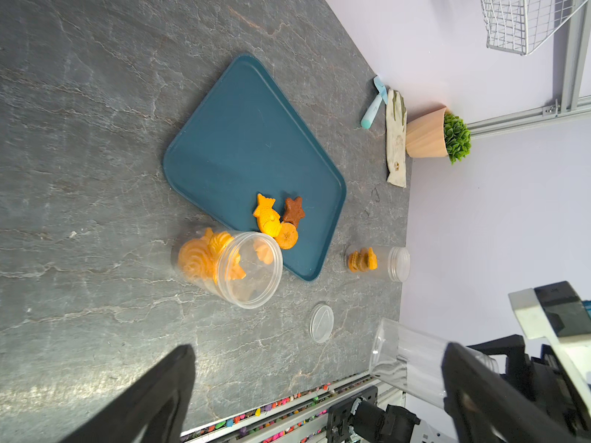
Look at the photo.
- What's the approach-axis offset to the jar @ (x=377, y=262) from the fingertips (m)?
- 0.35 m
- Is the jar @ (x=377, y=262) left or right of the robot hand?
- Right
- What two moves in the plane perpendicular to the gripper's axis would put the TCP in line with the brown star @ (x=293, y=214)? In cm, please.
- Left: 3 cm and down: 9 cm
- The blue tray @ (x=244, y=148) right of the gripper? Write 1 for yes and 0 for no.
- 0
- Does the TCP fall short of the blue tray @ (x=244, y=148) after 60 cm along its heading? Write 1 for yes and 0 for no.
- 0
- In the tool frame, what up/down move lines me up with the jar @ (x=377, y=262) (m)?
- Down: 0.21 m
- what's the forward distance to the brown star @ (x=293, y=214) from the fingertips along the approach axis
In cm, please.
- 30 cm
